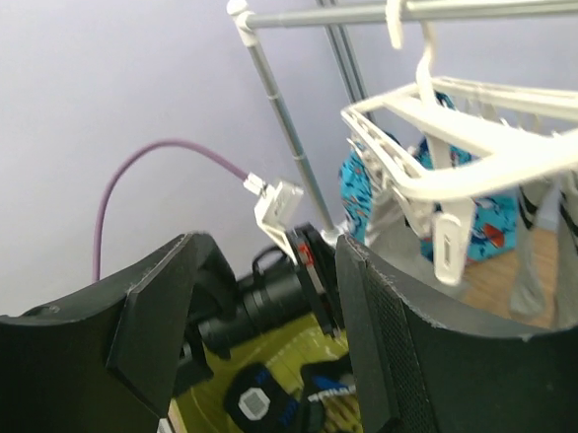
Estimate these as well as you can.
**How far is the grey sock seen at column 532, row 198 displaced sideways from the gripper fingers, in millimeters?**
right by 209

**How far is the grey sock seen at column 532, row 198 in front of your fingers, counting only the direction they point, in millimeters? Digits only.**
113

